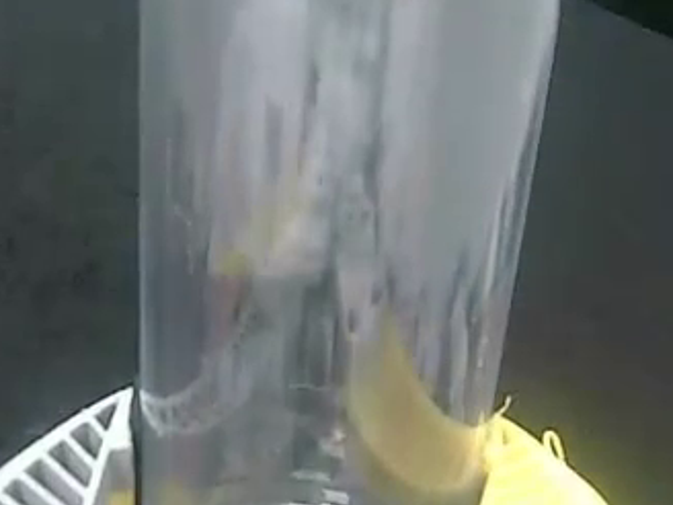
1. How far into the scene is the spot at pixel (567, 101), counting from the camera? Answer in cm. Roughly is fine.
Its depth is about 38 centimeters.
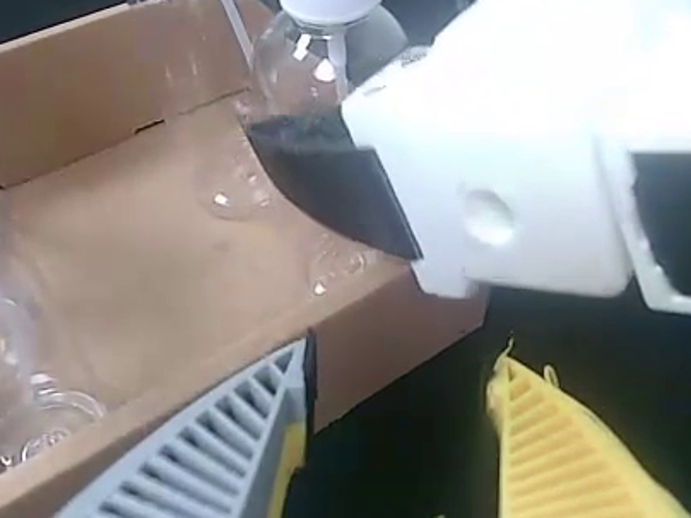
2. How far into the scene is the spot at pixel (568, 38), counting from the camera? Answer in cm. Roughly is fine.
Its depth is about 10 centimeters.
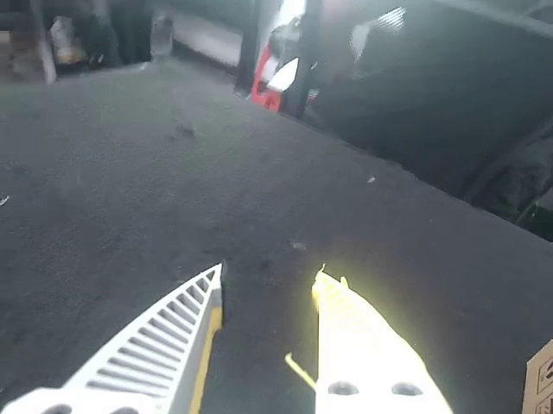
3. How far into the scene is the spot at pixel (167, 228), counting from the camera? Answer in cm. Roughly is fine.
Its depth is about 31 centimeters.
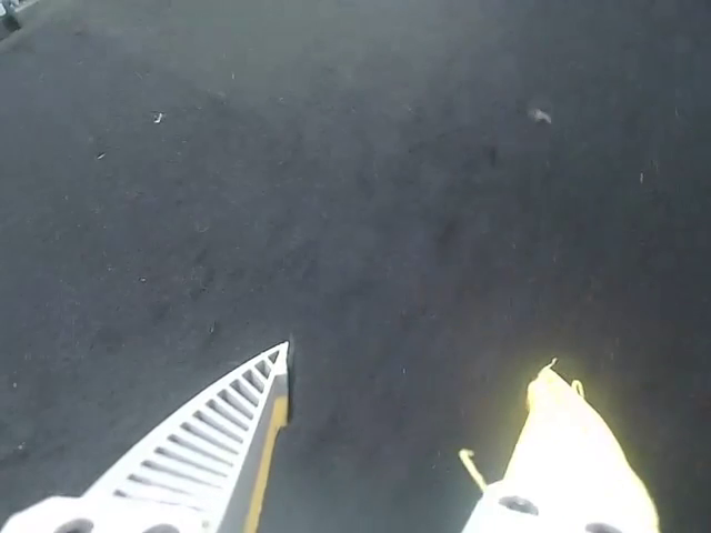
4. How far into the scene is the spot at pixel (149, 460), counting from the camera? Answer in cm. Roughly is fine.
Its depth is about 9 centimeters.
